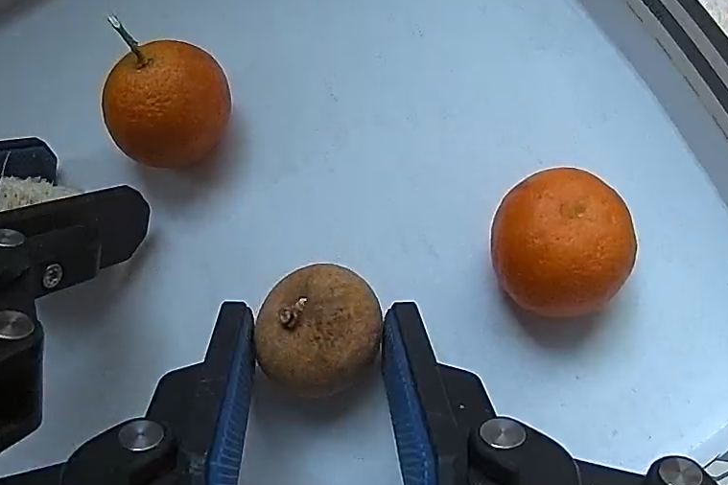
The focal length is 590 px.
the brown fruit near <321, 320>_width	3 cm.
the orange near <561, 234> z distance from camera	11 cm.
camera range to the brown fruit near <321, 320>	11 cm.
